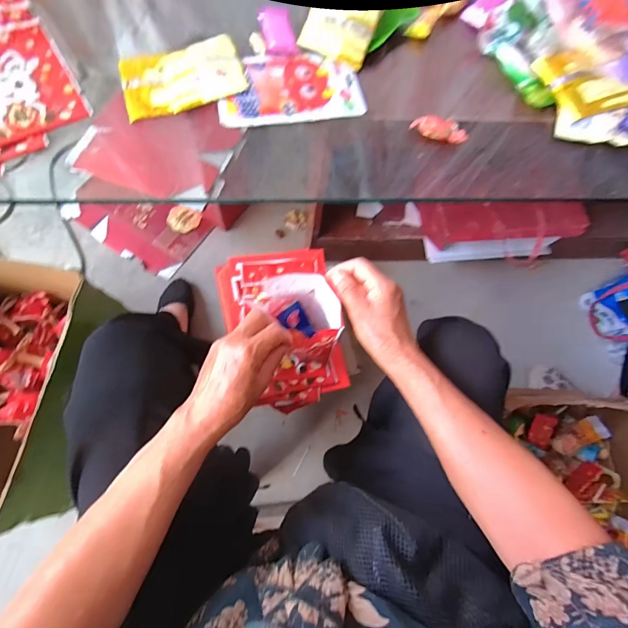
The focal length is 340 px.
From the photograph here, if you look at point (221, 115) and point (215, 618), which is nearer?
point (215, 618)

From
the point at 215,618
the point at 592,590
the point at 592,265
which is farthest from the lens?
the point at 592,265

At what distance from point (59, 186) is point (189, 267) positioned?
1.527ft

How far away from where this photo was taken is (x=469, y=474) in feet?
1.004

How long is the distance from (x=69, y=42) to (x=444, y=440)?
1.329 metres

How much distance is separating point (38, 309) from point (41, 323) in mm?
31

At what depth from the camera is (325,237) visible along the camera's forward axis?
2.638 feet

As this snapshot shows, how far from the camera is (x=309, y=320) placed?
0.534 meters

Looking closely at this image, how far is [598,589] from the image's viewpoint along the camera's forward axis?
0.778 feet

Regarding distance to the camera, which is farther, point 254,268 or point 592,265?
point 592,265

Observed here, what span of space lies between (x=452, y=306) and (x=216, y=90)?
761mm

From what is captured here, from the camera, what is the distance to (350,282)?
0.375m

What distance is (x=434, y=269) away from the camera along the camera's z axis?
910mm

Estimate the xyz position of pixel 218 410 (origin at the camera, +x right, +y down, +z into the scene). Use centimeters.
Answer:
(-9.1, 9.2, 31.9)

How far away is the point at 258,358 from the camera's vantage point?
0.335 m

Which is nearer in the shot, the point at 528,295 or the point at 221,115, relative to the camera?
the point at 221,115

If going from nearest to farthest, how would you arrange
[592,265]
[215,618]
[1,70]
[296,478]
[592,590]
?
[592,590]
[215,618]
[1,70]
[296,478]
[592,265]

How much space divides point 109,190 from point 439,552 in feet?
3.483

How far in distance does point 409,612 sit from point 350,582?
0.051 meters

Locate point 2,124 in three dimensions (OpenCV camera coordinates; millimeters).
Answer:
(-371, -226, 387)

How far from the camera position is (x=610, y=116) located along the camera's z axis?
446 millimetres

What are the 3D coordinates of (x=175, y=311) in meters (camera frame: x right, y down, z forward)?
(-0.318, -0.005, 0.758)

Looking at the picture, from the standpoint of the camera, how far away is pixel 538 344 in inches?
34.58
